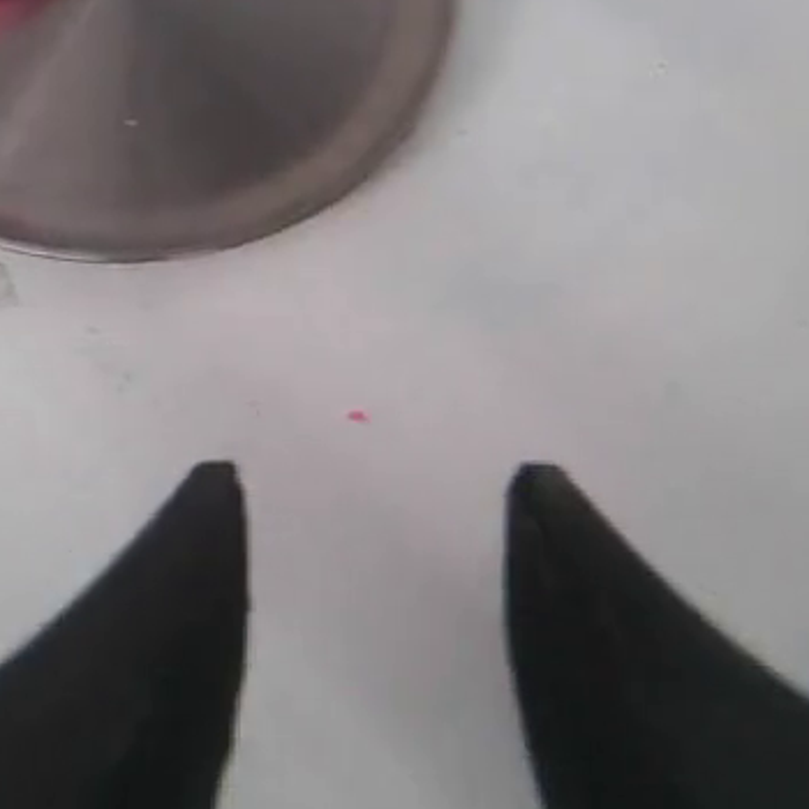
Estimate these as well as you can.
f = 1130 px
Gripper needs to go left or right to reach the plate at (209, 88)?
left
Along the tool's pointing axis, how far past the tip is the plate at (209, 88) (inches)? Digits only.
12.2
